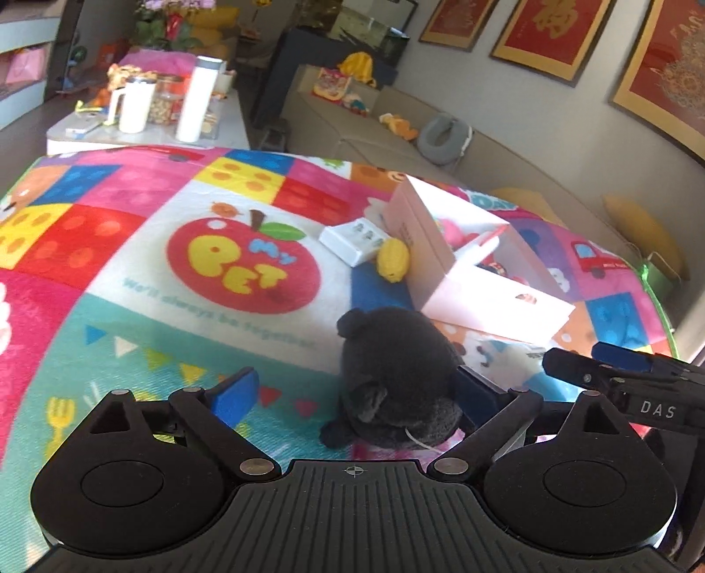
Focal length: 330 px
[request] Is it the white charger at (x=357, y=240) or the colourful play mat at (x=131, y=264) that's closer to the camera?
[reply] the colourful play mat
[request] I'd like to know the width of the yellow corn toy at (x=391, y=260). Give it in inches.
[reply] roughly 1.4 in
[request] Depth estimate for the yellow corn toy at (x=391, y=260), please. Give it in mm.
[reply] roughly 317 mm
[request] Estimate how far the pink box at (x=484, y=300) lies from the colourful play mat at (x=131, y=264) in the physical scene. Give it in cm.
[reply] roughly 30.6 cm
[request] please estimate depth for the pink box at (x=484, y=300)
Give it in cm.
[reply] roughly 29.9 cm
